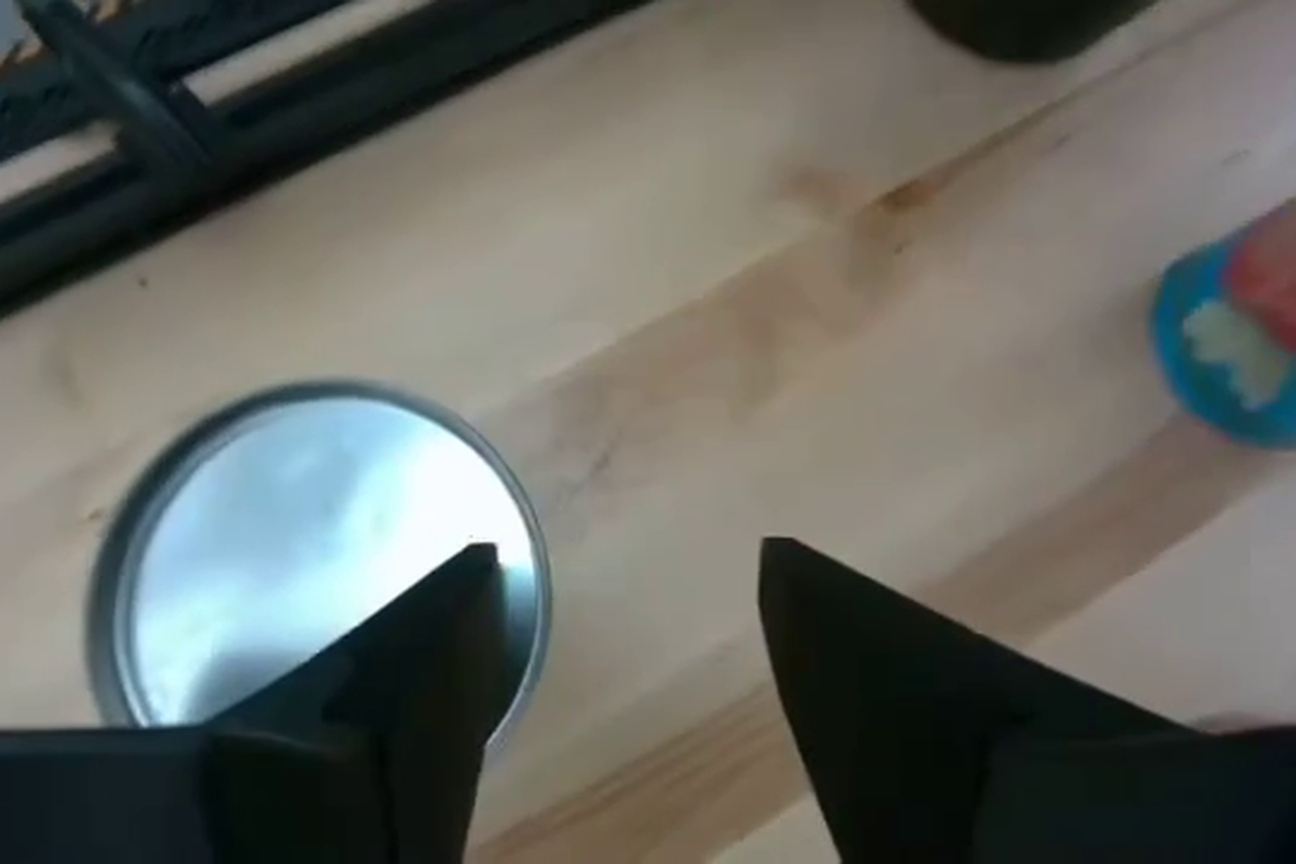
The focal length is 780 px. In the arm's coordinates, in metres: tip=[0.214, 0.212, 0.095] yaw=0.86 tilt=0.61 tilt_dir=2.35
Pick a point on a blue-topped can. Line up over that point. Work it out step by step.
Blue-topped can: pixel (1234, 313)
Where the gripper would land: (574, 610)
Gap right in the image ≈ 0.180 m
Gap up in the image ≈ 0.077 m
Image right, in the arm's axes = (cos(yaw), sin(yaw)) = (cos(0.86), sin(0.86)) = (0.652, 0.758)
Image up, in the arm's axes = (-sin(yaw), cos(yaw)) = (-0.758, 0.652)
Move = gap right × image right + gap up × image up = 0.180 × (0.652, 0.758) + 0.077 × (-0.758, 0.652) = (0.059, 0.187) m
Goal = tip + move = (0.214, 0.212) + (0.059, 0.187) = (0.273, 0.399) m
Distance to move = √(0.059² + 0.187²) = 0.196 m
Lined up before the move (within 0.02 m)? 0.196 ≥ 0.02, so no
